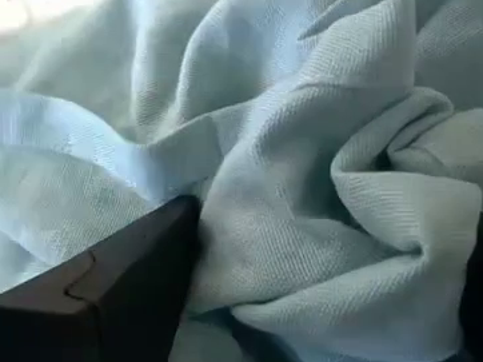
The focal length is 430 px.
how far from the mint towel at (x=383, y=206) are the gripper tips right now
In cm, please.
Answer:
around 3.1 cm
